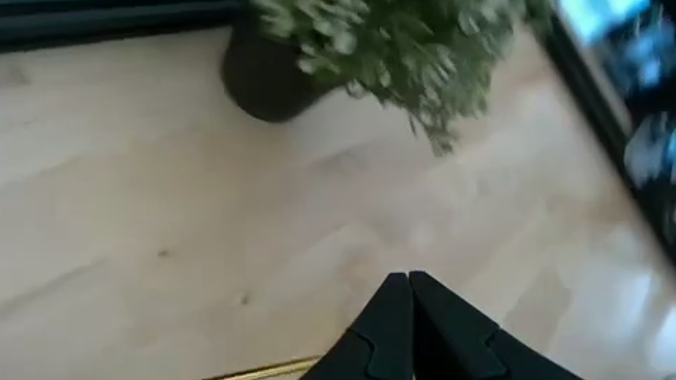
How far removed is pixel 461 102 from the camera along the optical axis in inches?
7.50

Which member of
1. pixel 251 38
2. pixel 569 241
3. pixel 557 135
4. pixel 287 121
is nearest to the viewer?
pixel 251 38

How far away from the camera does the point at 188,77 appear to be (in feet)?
0.95

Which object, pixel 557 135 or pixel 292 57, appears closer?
pixel 292 57

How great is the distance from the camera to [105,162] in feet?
0.79

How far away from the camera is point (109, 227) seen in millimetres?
230

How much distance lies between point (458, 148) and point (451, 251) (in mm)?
111

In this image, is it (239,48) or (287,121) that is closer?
(239,48)

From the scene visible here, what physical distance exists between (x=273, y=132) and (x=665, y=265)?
622 millimetres

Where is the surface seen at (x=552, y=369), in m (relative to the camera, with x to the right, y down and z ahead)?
(0.030, 0.025, 0.059)

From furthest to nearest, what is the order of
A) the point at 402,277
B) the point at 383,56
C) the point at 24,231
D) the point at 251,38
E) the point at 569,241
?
the point at 569,241 → the point at 251,38 → the point at 24,231 → the point at 383,56 → the point at 402,277

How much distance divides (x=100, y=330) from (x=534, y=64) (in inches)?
23.39

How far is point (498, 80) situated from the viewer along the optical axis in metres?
0.53

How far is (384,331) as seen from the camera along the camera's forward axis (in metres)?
0.07

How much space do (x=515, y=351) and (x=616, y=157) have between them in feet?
2.26

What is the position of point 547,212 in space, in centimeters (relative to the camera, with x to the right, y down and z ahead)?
(23.0, 2.4, 48.1)

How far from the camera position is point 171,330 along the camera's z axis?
8.95 inches

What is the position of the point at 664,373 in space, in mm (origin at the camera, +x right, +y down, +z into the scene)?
(387, 217, 500)

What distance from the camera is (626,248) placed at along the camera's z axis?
56.3cm

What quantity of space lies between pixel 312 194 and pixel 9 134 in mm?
167

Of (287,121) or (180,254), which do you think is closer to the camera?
(180,254)

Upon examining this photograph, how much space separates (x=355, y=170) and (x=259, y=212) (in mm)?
90

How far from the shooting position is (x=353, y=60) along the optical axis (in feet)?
0.60
